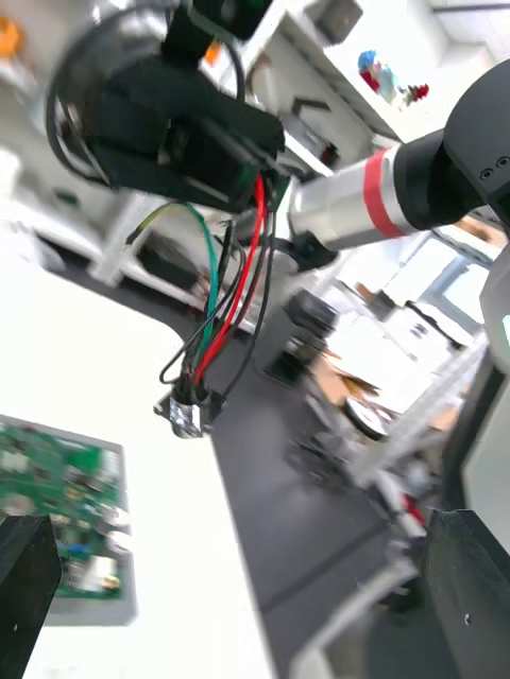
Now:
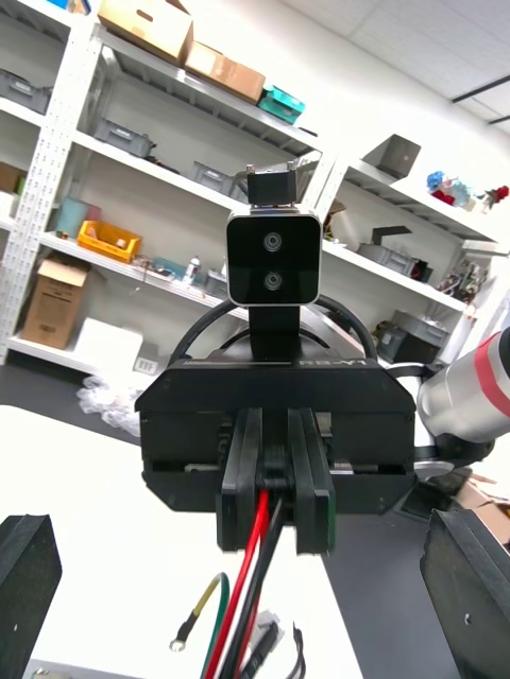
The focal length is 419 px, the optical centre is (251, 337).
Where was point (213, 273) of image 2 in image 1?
hidden
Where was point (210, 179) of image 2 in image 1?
out of view
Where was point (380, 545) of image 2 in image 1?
[242, 400]
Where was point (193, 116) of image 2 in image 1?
out of view
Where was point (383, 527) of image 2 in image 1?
[247, 387]
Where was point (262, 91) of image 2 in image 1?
out of view
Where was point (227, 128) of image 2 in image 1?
out of view
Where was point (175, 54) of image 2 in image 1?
out of view
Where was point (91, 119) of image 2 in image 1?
out of view
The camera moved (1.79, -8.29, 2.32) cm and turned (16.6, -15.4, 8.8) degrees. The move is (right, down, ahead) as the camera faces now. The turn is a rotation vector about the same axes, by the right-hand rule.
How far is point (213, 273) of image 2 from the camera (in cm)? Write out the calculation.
In image 1: hidden, so can't triangulate
Depth by eye ≈ 252.7 cm
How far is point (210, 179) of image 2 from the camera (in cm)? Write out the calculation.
In image 1: out of view, so can't triangulate
Depth by eye ≈ 225.7 cm
